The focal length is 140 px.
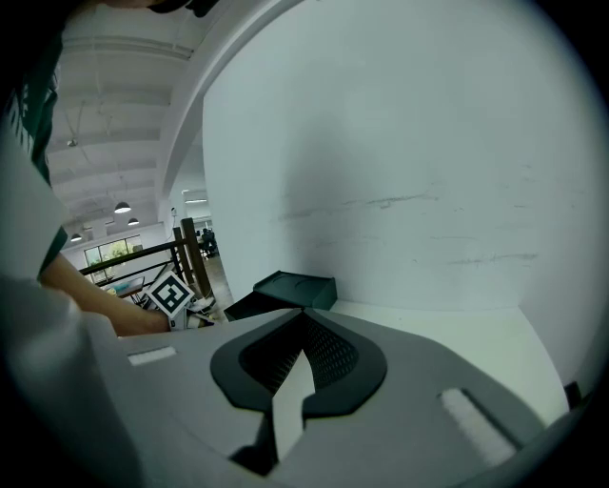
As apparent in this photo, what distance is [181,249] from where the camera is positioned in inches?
90.57

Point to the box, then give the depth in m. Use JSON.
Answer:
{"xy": [295, 285], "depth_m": 0.453}

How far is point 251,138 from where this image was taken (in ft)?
1.610

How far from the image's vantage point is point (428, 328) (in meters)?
0.253

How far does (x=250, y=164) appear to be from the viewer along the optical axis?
52.7 centimetres

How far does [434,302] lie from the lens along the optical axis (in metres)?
0.280

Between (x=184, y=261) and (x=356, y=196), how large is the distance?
3304 millimetres

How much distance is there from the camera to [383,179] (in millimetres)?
298

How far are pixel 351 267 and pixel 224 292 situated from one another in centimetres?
266.8

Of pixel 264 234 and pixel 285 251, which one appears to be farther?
pixel 264 234

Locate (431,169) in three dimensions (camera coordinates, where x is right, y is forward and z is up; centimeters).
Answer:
(27.1, 23.1, 15.3)

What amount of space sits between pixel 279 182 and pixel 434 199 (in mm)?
445

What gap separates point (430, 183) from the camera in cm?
24.1

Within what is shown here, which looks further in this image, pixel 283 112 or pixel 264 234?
pixel 264 234

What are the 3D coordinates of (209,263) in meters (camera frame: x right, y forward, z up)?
(-2.995, 4.000, -0.728)

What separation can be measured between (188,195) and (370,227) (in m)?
5.128

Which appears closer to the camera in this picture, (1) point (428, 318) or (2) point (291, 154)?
(1) point (428, 318)

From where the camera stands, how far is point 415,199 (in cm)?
26.9
